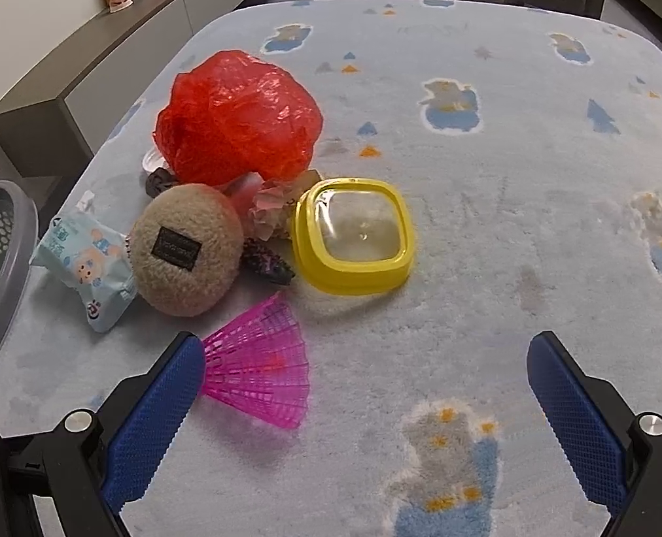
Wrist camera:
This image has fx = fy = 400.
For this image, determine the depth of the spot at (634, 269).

Seen from the camera, the spot at (634, 269) lies at a depth of 21.0 centimetres.

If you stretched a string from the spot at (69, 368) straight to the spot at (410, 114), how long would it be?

A string stretched from the spot at (69, 368) to the spot at (410, 114) would measure 32.6 centimetres.

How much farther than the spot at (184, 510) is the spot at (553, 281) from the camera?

The depth of the spot at (553, 281) exceeds that of the spot at (184, 510) by 4.7 centimetres.

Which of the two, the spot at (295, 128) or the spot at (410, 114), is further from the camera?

In this photo, of the spot at (295, 128) and the spot at (410, 114), the more distant one is the spot at (410, 114).

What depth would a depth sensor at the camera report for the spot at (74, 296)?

The spot at (74, 296) lies at roughly 25.2 centimetres from the camera.

